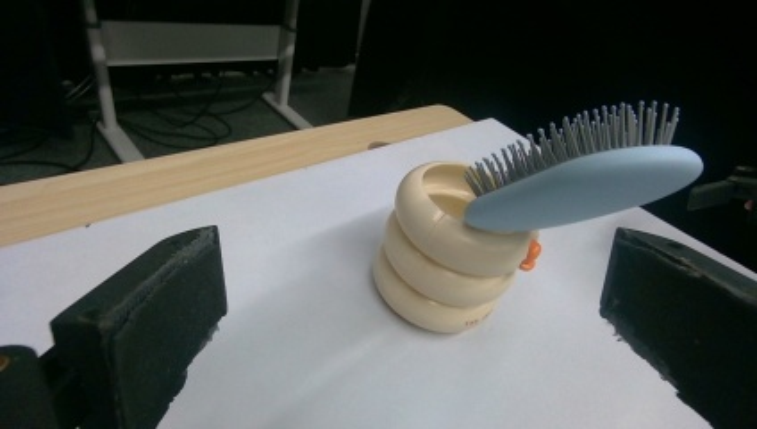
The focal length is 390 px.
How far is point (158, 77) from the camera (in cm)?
178.6
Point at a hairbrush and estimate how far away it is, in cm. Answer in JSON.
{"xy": [606, 165], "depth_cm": 15.3}
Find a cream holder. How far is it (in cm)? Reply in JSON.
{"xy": [449, 263], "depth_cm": 24.8}
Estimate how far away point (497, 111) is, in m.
1.455
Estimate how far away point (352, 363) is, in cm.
25.9
